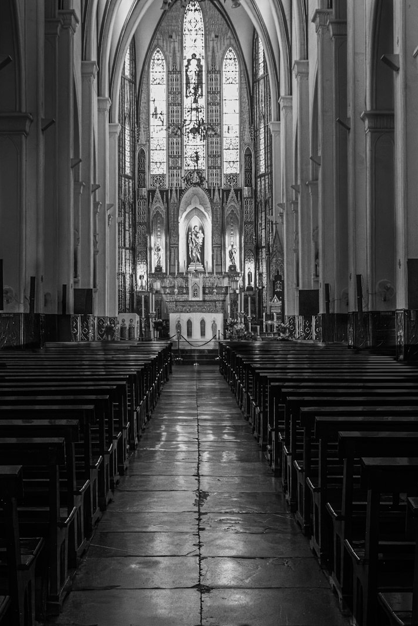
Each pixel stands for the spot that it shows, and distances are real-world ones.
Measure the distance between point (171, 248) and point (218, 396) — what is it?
27.1 m

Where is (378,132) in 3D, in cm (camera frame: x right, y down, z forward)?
(296, -317, 1433)

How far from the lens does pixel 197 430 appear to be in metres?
9.11

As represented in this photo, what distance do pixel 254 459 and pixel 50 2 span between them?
14.9m

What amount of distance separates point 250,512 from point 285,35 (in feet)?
78.6

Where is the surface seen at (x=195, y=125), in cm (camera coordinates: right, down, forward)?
(-57, -808, 3518)

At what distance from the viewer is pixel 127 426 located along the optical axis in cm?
727

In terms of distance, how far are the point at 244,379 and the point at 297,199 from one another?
606 inches

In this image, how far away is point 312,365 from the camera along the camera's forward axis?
27.2 ft

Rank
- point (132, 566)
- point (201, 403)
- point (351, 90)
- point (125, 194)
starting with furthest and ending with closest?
1. point (125, 194)
2. point (351, 90)
3. point (201, 403)
4. point (132, 566)

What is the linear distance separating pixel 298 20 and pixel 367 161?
37.9ft

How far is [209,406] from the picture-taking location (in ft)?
39.0

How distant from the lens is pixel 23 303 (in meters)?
13.7

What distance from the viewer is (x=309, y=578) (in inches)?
145

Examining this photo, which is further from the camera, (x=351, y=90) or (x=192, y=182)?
(x=192, y=182)

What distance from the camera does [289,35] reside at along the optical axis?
2644 cm

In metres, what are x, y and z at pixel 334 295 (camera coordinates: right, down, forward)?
(2.69, -0.38, 17.52)

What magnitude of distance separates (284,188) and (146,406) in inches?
766

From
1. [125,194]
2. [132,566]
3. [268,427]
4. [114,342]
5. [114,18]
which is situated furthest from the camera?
[125,194]

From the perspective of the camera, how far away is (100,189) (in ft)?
89.6

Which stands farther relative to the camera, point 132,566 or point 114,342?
point 114,342

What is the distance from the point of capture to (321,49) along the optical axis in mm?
18694

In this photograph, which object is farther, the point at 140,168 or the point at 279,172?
the point at 140,168
